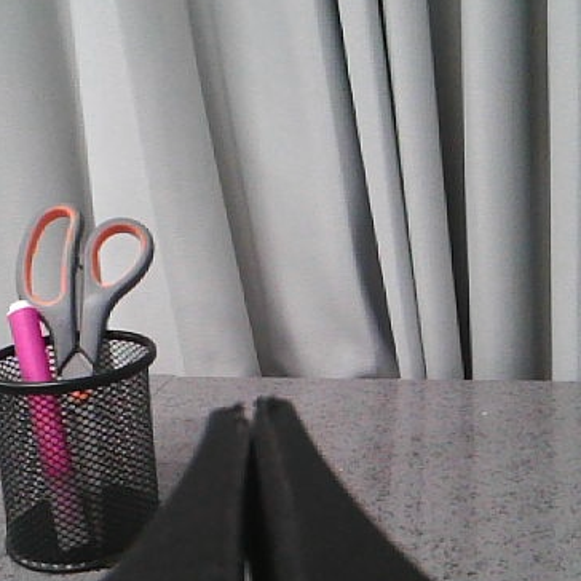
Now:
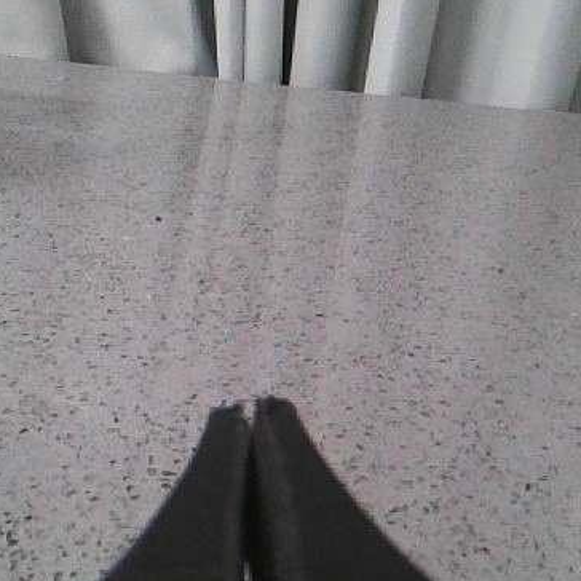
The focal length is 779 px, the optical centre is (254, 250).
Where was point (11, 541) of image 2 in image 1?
out of view
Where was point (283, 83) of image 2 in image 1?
[466, 378]
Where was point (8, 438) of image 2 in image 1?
out of view
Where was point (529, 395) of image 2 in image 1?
out of view
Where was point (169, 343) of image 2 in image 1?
out of view
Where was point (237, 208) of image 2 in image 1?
[435, 545]
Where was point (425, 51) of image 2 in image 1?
out of view
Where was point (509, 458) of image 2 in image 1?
out of view
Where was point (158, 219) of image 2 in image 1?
hidden
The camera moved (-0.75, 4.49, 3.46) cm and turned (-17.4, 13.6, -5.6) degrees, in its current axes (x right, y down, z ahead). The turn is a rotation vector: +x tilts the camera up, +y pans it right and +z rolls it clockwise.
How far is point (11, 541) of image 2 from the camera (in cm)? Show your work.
Same point in image 1: out of view, so can't triangulate
Depth ≈ 19.4 cm
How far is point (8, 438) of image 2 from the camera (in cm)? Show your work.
Same point in image 1: out of view, so can't triangulate
Depth ≈ 22.5 cm
